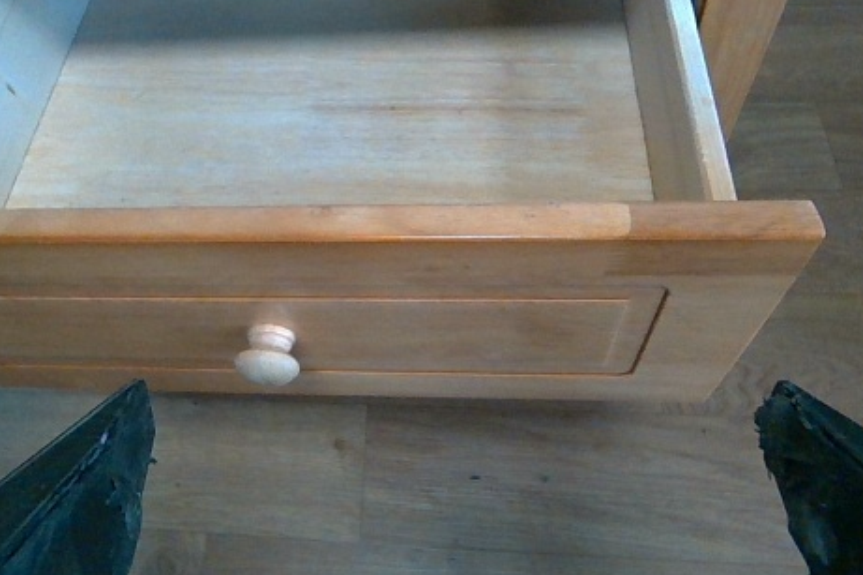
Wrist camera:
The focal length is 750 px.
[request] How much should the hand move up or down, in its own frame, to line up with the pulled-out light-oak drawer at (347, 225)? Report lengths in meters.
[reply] down: 0.047
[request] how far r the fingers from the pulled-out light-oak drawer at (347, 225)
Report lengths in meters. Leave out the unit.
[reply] 0.139
